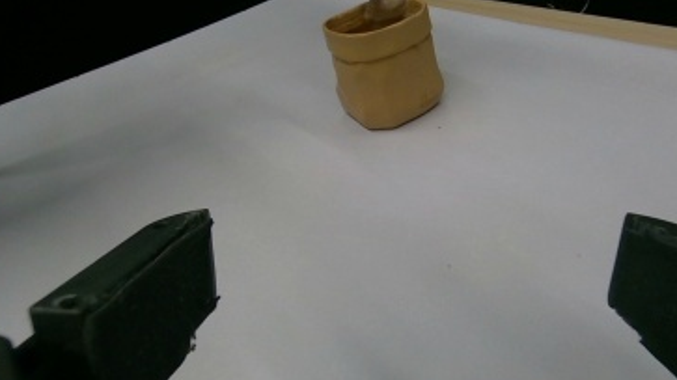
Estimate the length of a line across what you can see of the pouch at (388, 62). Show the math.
True span ≈ 7.2 cm
Edge pixels: (336, 74), (433, 53)
Span in pixels = √((433 - 336)² + (74 - 53)²) = 99 px
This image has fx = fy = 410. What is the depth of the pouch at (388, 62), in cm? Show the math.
Distance from the camera = focal length · true span / span in pixels = 410 · 7.2 / 99 = 29.8 cm
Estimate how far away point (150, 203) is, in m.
0.301
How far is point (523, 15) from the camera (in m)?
0.489
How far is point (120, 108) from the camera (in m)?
0.438
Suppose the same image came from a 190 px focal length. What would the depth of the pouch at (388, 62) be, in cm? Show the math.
Distance from the camera = focal length · true span / span in pixels = 190 · 7.2 / 99 = 13.8 cm
